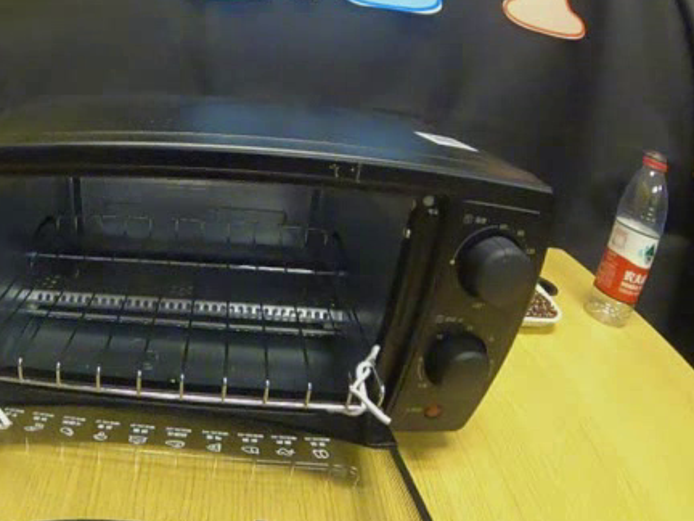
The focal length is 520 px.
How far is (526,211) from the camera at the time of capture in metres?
0.254

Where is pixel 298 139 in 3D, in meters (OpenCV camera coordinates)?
(-0.021, -0.069, 0.254)

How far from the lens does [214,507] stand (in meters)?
0.227

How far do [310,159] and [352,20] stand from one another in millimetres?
514

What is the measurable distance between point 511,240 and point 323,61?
1.585ft

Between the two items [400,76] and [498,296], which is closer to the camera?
[498,296]

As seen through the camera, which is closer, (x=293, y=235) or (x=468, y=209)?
(x=468, y=209)

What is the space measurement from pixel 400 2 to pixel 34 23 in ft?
1.581

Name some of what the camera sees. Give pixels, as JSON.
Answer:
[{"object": "black toaster oven", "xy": [225, 266]}, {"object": "wire rack", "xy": [169, 336]}, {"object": "water bottle", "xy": [632, 242]}]

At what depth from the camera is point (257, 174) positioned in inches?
8.55

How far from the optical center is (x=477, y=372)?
10.81 inches

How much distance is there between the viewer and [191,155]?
20.7 cm

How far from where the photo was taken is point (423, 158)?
0.255 metres

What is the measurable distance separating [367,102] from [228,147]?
0.511m

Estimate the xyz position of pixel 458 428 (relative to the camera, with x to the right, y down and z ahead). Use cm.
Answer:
(7.9, 11.5, 31.1)

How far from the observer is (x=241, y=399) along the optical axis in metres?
0.262

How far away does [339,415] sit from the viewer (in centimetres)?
27.8

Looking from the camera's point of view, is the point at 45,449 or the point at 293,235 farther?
the point at 293,235
